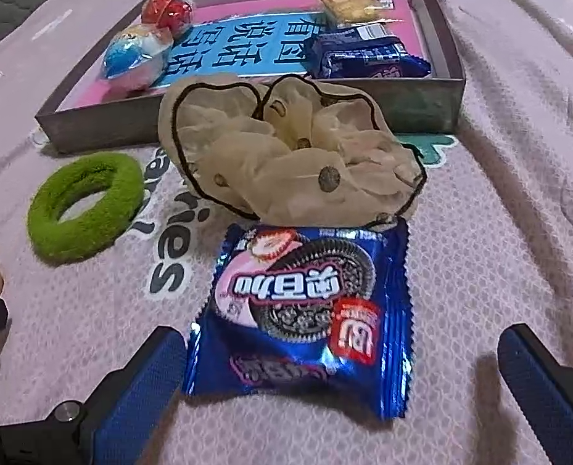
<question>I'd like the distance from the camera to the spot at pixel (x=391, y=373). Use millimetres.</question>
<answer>103 millimetres</answer>
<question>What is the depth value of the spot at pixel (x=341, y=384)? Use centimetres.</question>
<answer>10.3 centimetres</answer>
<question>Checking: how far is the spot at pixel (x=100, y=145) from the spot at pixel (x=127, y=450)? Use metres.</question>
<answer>0.228 metres</answer>
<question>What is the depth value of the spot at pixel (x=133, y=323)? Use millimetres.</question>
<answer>148 millimetres</answer>
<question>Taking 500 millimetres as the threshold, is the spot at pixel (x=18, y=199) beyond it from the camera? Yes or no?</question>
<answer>no</answer>
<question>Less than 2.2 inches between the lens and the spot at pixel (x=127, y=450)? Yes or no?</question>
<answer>no</answer>
